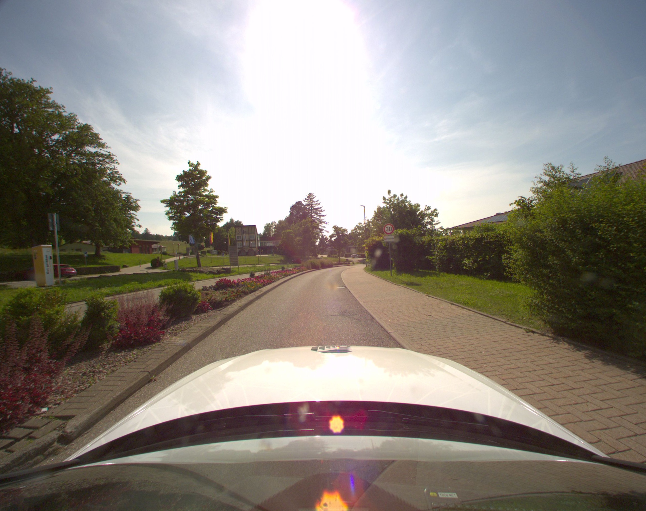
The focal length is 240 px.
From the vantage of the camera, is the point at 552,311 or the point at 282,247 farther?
the point at 282,247

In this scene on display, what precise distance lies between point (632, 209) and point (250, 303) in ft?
26.5

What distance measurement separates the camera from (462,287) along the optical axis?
28.3 ft

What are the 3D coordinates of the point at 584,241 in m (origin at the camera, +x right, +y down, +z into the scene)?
(3.28, -0.16, 3.09)

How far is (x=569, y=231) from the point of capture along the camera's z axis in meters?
3.30

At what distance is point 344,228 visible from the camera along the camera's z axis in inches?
2351

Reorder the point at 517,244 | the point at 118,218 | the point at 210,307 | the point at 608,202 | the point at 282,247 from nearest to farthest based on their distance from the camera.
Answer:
the point at 608,202 < the point at 517,244 < the point at 210,307 < the point at 118,218 < the point at 282,247

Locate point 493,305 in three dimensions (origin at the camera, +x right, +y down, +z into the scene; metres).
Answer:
(4.02, 1.21, 5.85)

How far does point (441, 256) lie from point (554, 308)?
480 inches

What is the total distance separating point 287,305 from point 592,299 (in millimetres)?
6672

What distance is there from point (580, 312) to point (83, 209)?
40273 millimetres

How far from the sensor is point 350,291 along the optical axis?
10536mm

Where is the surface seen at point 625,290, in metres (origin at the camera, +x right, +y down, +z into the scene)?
(3.41, 0.41, 2.76)

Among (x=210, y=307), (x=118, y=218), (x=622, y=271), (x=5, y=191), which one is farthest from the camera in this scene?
(x=118, y=218)

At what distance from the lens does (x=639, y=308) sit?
8.61ft

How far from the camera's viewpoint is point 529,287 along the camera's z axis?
398 cm

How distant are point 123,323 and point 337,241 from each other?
5574 centimetres

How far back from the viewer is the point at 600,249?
299 centimetres

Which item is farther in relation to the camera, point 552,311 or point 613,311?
point 552,311

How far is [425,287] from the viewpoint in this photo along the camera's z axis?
30.1ft

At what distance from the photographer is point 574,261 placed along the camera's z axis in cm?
323

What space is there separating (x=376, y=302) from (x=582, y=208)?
5.20 metres

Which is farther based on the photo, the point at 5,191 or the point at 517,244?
the point at 5,191
